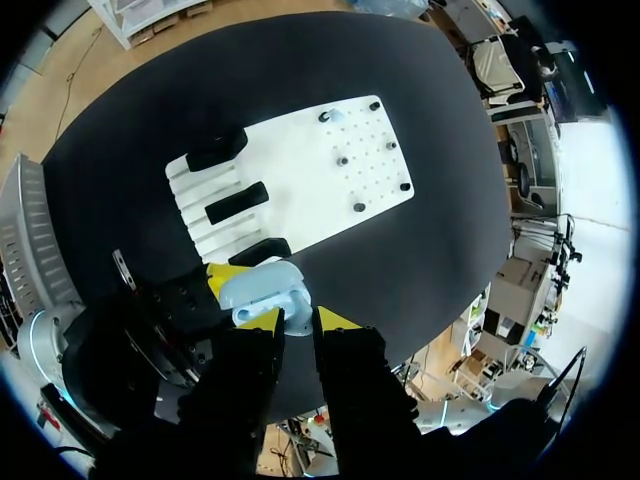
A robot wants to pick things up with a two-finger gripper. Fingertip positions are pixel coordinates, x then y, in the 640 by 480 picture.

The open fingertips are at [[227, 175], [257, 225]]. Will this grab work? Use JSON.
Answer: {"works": true}

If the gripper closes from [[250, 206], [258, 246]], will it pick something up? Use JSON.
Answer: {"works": false, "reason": "finger_hits_object"}

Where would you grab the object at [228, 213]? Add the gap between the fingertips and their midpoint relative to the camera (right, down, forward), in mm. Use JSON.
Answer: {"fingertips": [[229, 185], [245, 221]], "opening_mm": 42, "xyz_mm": [-74, -32, 216]}

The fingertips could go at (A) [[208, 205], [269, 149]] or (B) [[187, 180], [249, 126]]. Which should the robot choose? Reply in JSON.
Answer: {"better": "B", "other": "misses"}

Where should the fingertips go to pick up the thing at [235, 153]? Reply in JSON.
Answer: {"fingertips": [[212, 135], [225, 173]]}

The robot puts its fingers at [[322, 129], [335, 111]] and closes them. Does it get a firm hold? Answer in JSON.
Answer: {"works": true}

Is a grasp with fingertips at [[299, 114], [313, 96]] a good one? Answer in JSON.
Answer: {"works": false, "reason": "misses"}

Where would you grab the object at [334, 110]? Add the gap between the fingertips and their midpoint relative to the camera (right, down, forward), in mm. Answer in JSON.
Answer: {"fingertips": [[323, 133], [333, 106]], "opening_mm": 40, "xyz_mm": [26, -135, 225]}

